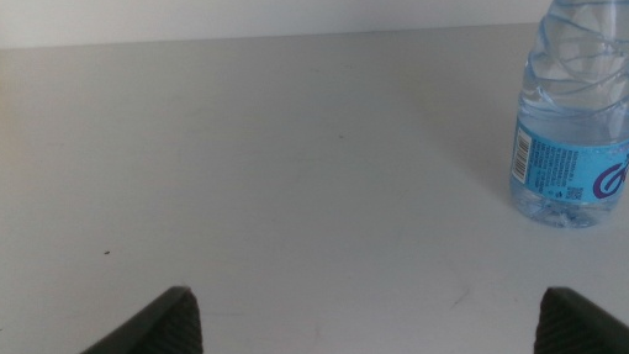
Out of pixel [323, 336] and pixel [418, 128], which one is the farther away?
Pixel [418, 128].
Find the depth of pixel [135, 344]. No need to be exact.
~9 centimeters.
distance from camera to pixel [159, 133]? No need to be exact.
~47 centimeters.
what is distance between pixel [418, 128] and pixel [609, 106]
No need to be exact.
~18 centimeters.
